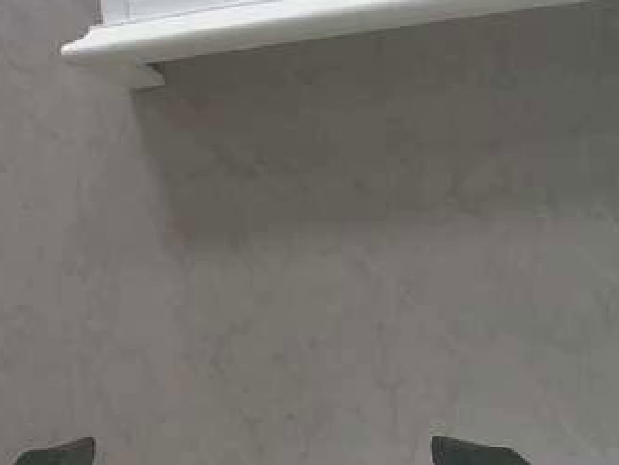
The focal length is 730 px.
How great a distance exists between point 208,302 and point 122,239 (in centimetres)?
8.1

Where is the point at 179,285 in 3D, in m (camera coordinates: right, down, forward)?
(-0.099, 0.040, 0.541)

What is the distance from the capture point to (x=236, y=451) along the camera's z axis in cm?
55.1

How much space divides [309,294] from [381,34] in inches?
7.55

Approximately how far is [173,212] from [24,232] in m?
0.119

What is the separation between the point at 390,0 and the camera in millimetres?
402

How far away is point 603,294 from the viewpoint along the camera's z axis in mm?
536

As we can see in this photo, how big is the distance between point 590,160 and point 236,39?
0.267m

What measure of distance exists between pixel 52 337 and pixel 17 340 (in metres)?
0.030

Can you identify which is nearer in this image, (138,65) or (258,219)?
(138,65)

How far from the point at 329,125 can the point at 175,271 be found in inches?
6.13

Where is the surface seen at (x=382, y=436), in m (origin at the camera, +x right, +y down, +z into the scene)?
(0.055, 0.154, 0.548)

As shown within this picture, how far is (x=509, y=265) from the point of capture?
0.536 m

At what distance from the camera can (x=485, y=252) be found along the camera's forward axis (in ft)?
1.756

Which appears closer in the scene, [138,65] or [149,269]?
[138,65]

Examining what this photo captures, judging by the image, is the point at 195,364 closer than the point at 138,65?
No

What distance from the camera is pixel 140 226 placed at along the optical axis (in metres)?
0.538

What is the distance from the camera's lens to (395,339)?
0.541m

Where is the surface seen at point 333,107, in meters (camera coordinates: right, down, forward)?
(0.016, -0.088, 0.528)

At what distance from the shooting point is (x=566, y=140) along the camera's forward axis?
0.528m

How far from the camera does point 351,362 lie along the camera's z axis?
0.543 m
